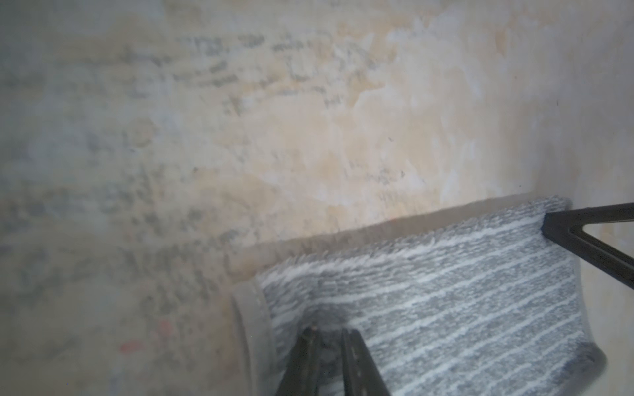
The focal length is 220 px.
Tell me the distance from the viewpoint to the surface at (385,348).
10.5 centimetres.
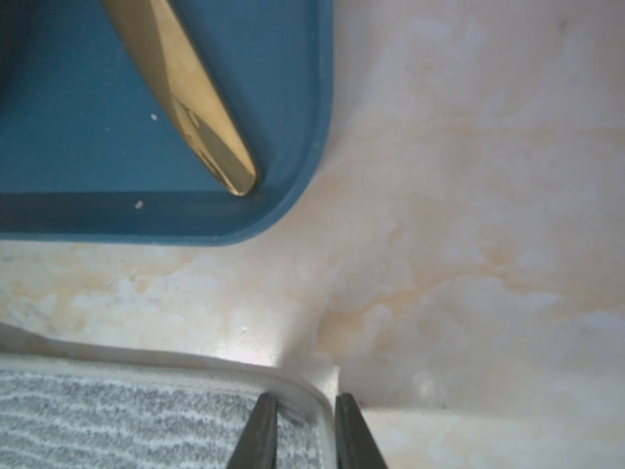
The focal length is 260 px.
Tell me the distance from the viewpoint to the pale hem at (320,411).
10.0 centimetres.
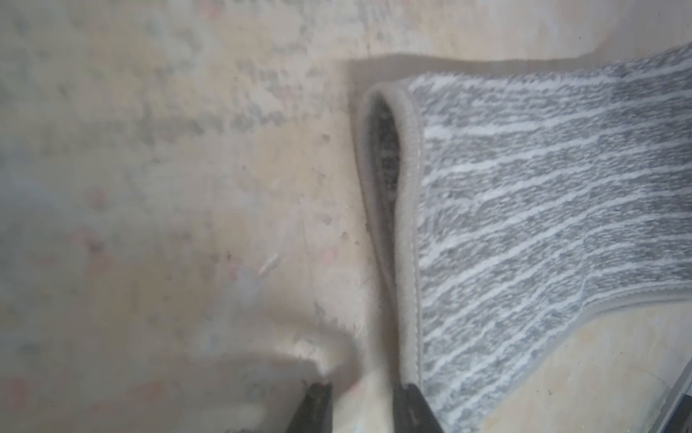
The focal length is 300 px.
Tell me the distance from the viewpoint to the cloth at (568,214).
14.7 centimetres.
